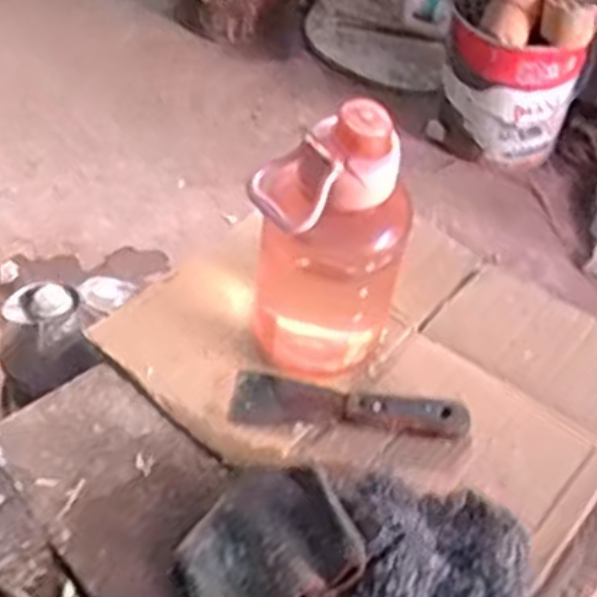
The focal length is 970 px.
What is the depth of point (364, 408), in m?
0.746
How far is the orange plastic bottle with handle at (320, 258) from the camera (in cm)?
73.0
